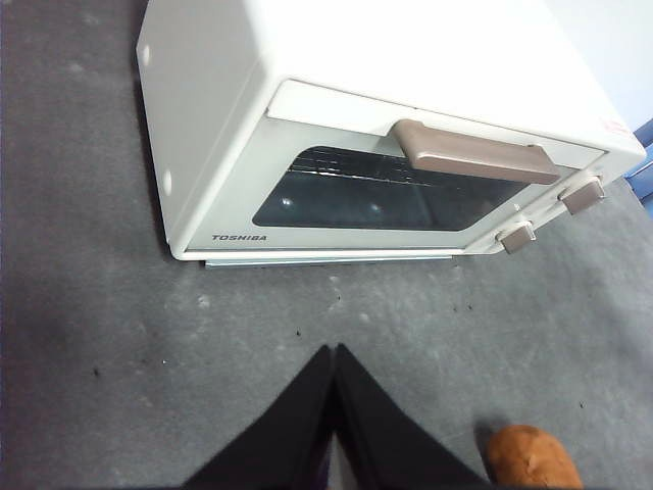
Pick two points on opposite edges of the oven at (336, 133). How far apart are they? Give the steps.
Physical span ≈ 39.0 cm
Edges: (148, 133), (631, 133)
Apparent span = 631 − 148 = 483 px
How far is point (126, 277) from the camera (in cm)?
32.7
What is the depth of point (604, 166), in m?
0.39
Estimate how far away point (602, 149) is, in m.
0.36
